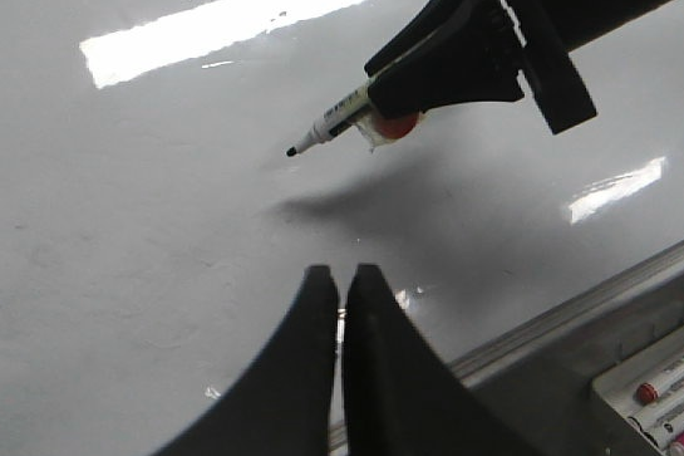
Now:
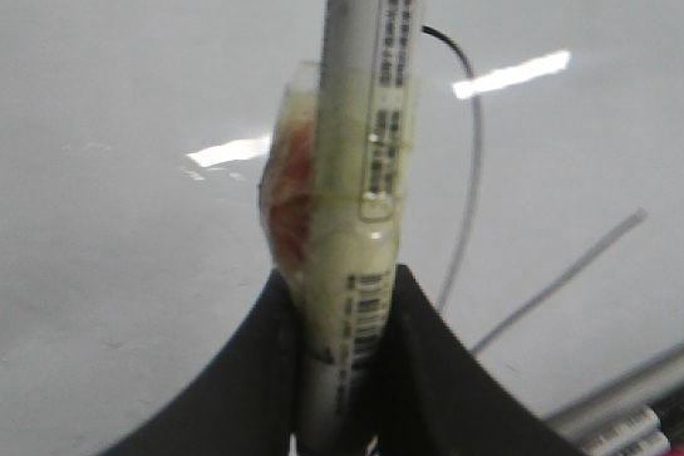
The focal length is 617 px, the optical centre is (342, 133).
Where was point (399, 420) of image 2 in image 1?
on the gripper
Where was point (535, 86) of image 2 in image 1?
hidden
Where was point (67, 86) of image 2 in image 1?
[170, 108]
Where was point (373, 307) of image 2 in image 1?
moved
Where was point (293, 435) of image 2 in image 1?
on the gripper
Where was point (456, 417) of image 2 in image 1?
on the gripper
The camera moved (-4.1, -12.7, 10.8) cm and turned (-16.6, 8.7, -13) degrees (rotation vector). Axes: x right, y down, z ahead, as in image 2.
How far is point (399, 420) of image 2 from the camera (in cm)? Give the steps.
Same point in image 1: it moves with the camera, so can't triangulate
Depth by eye ≈ 8.2 cm
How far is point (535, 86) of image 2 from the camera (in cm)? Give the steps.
Same point in image 1: hidden, so can't triangulate
Depth by eye ≈ 31.7 cm
